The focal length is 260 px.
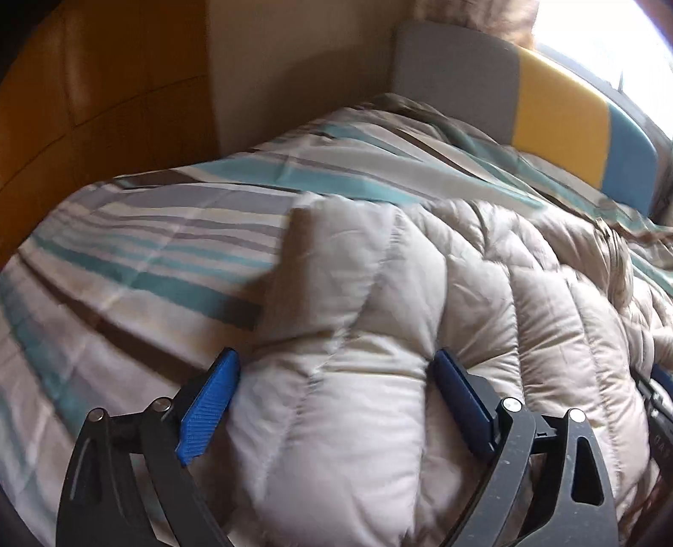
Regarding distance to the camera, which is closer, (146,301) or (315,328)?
(315,328)

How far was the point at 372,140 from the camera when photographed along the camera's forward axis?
0.429 m

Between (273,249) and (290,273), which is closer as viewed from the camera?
(290,273)

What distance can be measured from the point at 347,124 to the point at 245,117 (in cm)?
96.4

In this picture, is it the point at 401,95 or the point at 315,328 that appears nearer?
the point at 315,328

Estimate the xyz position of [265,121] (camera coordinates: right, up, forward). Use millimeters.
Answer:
(-348, 754, 1114)

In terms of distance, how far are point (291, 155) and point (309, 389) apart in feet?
1.189

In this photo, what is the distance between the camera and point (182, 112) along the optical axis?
0.925 m

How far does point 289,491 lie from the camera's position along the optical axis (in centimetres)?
5.9

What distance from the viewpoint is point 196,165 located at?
1.206 feet

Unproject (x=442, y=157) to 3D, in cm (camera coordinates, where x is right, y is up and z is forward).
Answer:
(20.6, 22.9, 45.2)

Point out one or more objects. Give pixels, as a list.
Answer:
- wooden wall panel [82,95]

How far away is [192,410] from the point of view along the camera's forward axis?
65 millimetres

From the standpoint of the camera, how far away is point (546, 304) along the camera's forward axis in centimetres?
11.5

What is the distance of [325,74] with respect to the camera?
0.865 m

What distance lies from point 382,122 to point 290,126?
76.7 cm

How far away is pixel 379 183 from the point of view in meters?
0.333

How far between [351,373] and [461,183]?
35.4 centimetres
